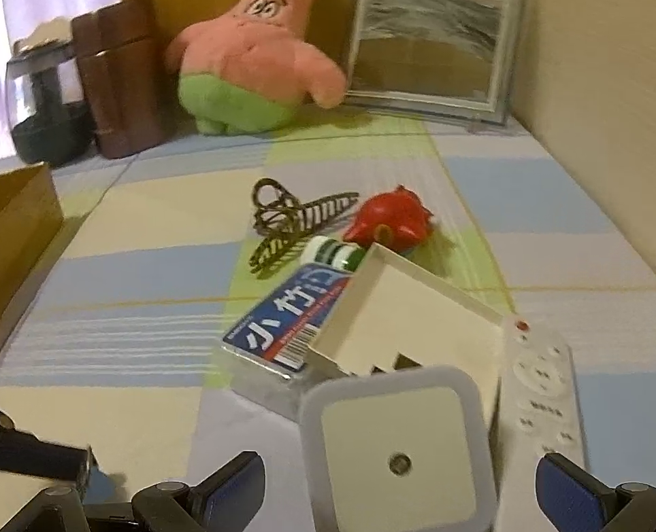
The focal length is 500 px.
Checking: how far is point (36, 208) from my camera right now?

16.0 inches.

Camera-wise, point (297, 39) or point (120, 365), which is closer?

Point (120, 365).

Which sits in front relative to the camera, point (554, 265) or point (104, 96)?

Point (554, 265).

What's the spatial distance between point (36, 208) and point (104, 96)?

8.7 inches.

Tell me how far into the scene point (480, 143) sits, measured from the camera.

20.3 inches.

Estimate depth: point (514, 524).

6.1 inches.

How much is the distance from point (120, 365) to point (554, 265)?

11.2 inches.

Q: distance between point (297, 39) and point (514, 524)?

21.8 inches.

